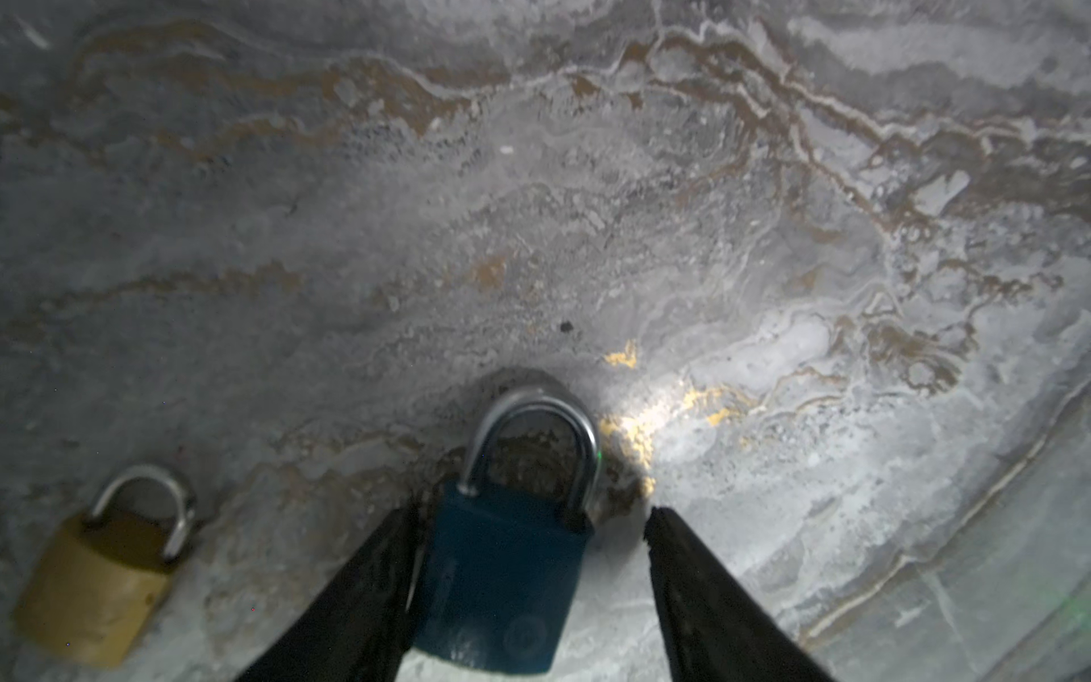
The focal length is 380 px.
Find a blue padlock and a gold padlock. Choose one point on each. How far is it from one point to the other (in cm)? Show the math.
Blue padlock: at (509, 541), depth: about 8.5 cm
Gold padlock: at (100, 581), depth: about 8.1 cm
Offset in the image plane: about 8.7 cm
Depth offset = 8.5 - 8.1 = 0.4 cm
Distance = sqrt(offset in the image plane^2 + depth offset^2) = sqrt(8.7^2 + 0.4^2) = 8.7 cm
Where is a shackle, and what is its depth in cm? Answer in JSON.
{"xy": [138, 472], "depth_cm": 8.6}
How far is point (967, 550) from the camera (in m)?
0.111
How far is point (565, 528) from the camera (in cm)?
8.9
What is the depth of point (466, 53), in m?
0.089
